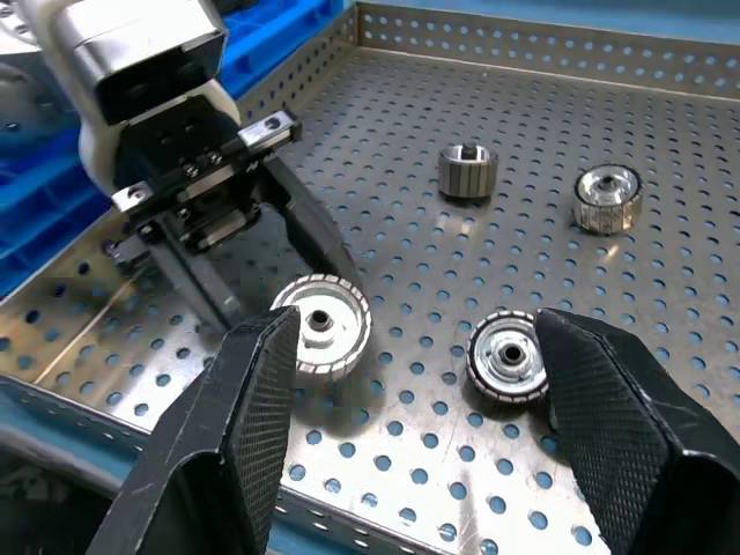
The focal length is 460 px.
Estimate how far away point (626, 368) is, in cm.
7.2
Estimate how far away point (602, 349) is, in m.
0.077
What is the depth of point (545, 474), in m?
0.182
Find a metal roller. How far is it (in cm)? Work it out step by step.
Pixel: (468, 167)
Edge pixels: (438, 171), (496, 171)
Apparent size = 496 - 438 = 58 px
Actual size: about 3.5 cm
Distance = focal length * actual size / apparent size = 460 * 3.5 / 58 = 27.8 cm
